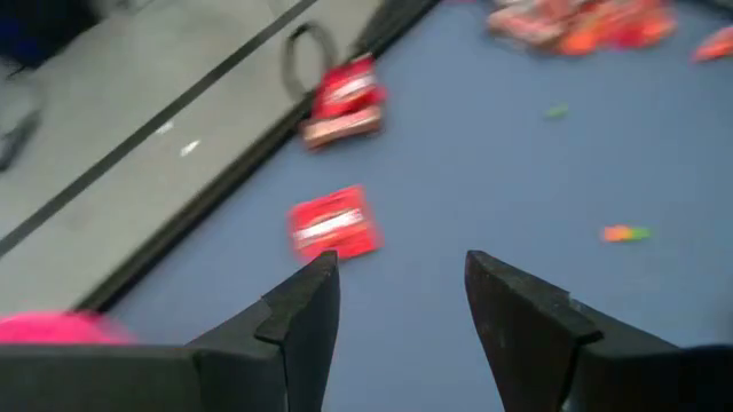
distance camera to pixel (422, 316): 33.8 cm
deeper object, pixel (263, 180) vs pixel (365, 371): pixel (263, 180)
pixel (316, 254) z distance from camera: 35.7 cm
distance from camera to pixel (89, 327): 25.5 cm
